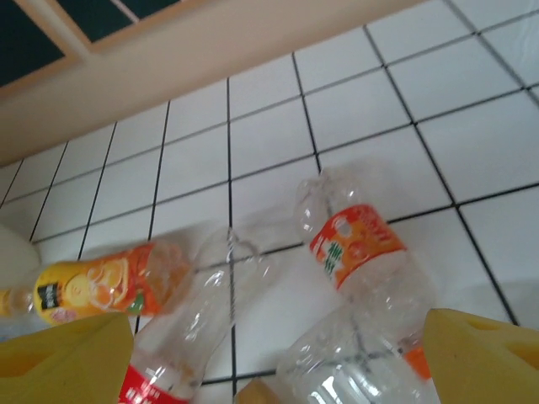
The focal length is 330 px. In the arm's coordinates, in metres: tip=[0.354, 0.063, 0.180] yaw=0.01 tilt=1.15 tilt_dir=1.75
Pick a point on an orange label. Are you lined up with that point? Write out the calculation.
Orange label: at (356, 236)
Going straight down, the gripper lands at: (364, 401)
Gap right in the picture ≈ 0.019 m, ignoring height (the point only appears left of the landing spot because of the viewpoint)
Gap up in the picture ≈ 0.090 m
Picture right, in the arm's axes = (cos(yaw), sin(yaw)) = (cos(0.01), sin(0.01)) = (1.000, 0.010)
Picture up, in the arm's axes = (-sin(yaw), cos(yaw)) = (-0.010, 1.000)
Move = gap right · picture right + gap up · picture up = 0.019 · (1.000, 0.010) + 0.090 · (-0.010, 1.000) = (0.018, 0.090) m
New position = tip + move = (0.354, 0.063) + (0.018, 0.090) = (0.372, 0.153) m
Distance to move = √(0.018² + 0.090²) = 0.092 m
Lined up (within 0.02 m)? 0.092 ≥ 0.02, so no
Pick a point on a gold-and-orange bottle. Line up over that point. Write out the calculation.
Gold-and-orange bottle: at (133, 281)
Going straight down, the gripper lands at: (364, 401)
Gap right in the picture ≈ -0.158 m
Gap up in the picture ≈ 0.085 m
Picture right, in the arm's axes = (cos(yaw), sin(yaw)) = (cos(0.01), sin(0.01)) = (1.000, 0.010)
Picture up, in the arm's axes = (-sin(yaw), cos(yaw)) = (-0.010, 1.000)
Move = gap right · picture right + gap up · picture up = -0.158 · (1.000, 0.010) + 0.085 · (-0.010, 1.000) = (-0.159, 0.083) m
New position = tip + move = (0.354, 0.063) + (-0.159, 0.083) = (0.195, 0.146) m
Distance to move = √((-0.159)² + 0.083²) = 0.179 m
Already lined up (within 0.02 m)? 0.179 ≥ 0.02, so no
